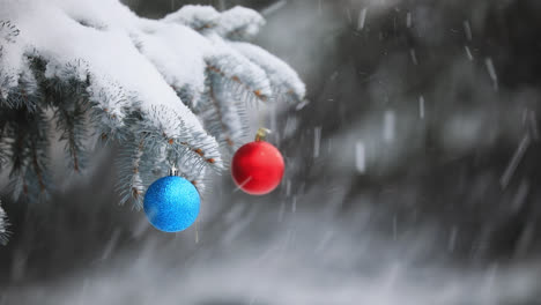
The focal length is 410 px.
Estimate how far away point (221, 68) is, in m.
0.532
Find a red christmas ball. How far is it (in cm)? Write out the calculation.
Position in the image: (257, 168)
Endpoints: (251, 193), (264, 141)
Apparent size = √((264 − 251)² + (193 − 141)²) = 54 px
Actual size ≈ 6.8 cm
Distance from the camera = focal length × actual size / apparent size = 410 × 6.8 / 54 = 51.6 cm
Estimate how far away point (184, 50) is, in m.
0.518
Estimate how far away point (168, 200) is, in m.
0.380
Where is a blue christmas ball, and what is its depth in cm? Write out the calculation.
Position in the image: (171, 203)
Endpoints: (158, 229), (183, 178)
Apparent size = √((183 − 158)² + (229 − 178)²) = 57 px
Actual size ≈ 5.3 cm
Distance from the camera = focal length × actual size / apparent size = 410 × 5.3 / 57 = 38.1 cm
